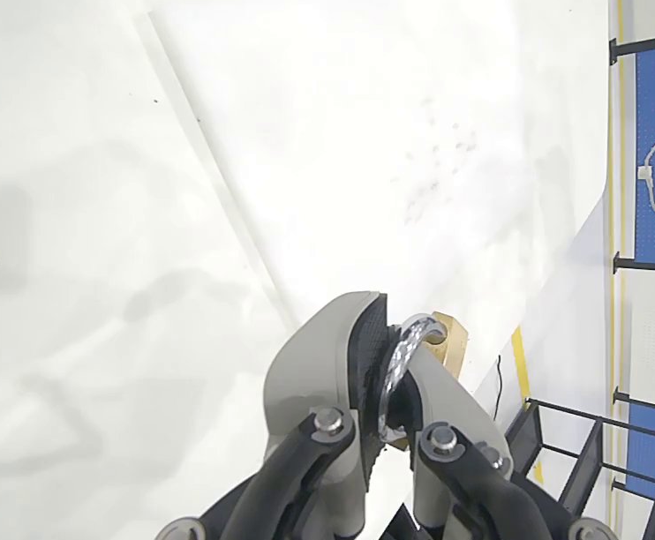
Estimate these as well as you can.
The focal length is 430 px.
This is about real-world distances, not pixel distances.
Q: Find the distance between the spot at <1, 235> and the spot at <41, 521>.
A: 10.7 centimetres.
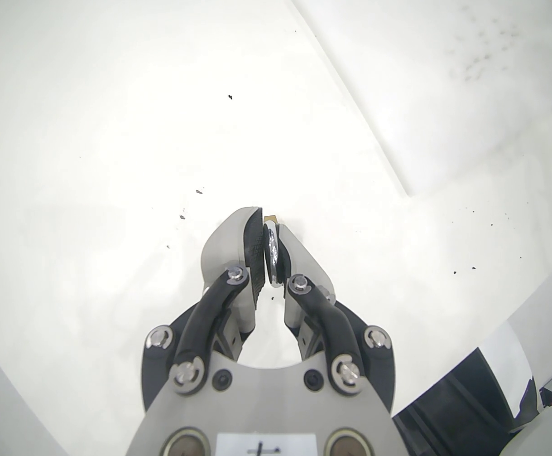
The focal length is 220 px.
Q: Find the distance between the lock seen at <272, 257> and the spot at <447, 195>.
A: 17.2 centimetres.
